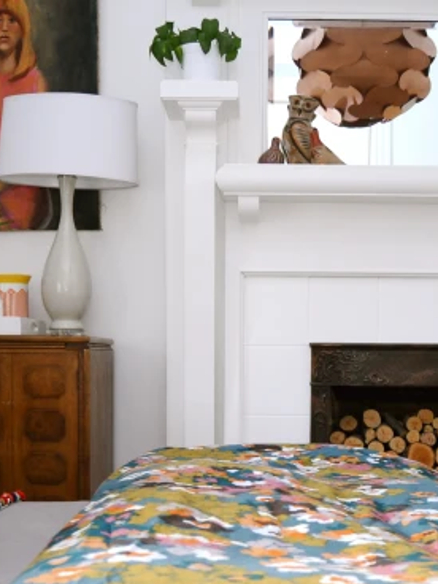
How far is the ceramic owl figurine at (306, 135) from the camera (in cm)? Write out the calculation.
Endpoints: (291, 95), (319, 164)
Real span: about 25.6 cm
Apparent span = sqrt((319 - 291)^2 + (164 - 95)^2) = 74 px
Focal length: about 970 px
Depth = focal length * real span / apparent span = 970 * 25.6 / 74 = 335.6 cm
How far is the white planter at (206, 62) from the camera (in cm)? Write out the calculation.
Endpoints: (181, 63), (225, 63)
Real span: about 14.4 cm
Apparent span = 225 - 181 = 44 px
Depth = focal length * real span / apparent span = 970 * 14.4 / 44 = 317.5 cm
